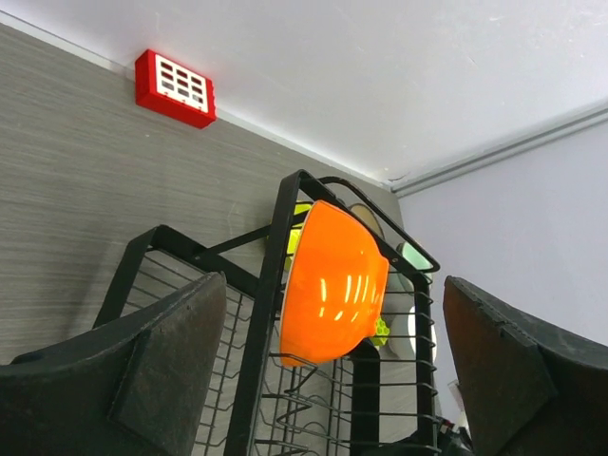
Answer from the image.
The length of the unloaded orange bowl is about 10.0 centimetres.
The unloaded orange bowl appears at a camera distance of 25.5 centimetres.
